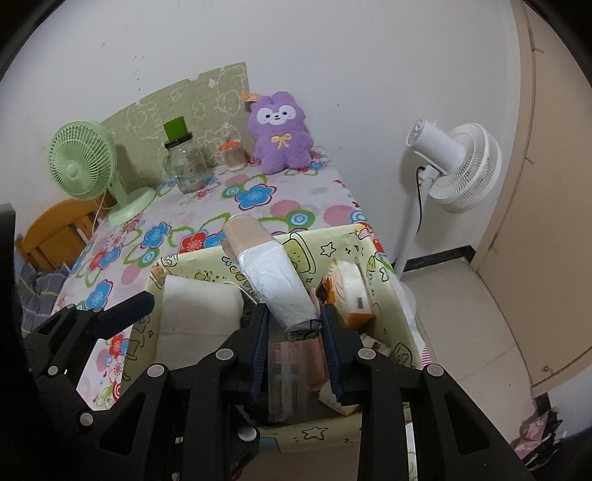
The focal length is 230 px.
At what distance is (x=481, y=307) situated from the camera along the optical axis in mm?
869

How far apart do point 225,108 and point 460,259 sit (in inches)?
54.79

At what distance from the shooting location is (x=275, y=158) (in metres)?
0.47

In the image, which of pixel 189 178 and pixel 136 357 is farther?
pixel 189 178

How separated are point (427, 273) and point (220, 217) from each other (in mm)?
1121

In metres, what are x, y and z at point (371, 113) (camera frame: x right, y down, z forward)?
(0.225, -0.407, 0.546)

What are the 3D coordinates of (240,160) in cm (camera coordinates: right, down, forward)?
(-13.7, -24.0, 54.1)

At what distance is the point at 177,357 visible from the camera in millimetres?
143

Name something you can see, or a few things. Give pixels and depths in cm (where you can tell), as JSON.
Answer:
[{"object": "clear plastic packet", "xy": [284, 384]}, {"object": "purple plush bunny", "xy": [280, 133], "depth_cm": 45.7}, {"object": "white floor fan", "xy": [451, 166], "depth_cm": 47.1}, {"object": "tissue pack", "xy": [351, 292], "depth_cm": 16.4}, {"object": "yellow cartoon-print fabric bin", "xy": [355, 236], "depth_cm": 18.6}]

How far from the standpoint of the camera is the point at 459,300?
935 millimetres

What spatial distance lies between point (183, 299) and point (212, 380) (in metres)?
0.13

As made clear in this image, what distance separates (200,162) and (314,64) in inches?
15.33

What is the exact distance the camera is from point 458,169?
45.8 centimetres

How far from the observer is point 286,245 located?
0.616 ft

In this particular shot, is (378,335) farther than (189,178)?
No

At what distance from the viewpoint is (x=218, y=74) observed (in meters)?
0.43

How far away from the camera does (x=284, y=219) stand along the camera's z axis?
36.9 centimetres

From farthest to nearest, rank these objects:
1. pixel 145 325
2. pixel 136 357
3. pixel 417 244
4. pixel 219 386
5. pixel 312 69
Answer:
1. pixel 417 244
2. pixel 312 69
3. pixel 145 325
4. pixel 136 357
5. pixel 219 386
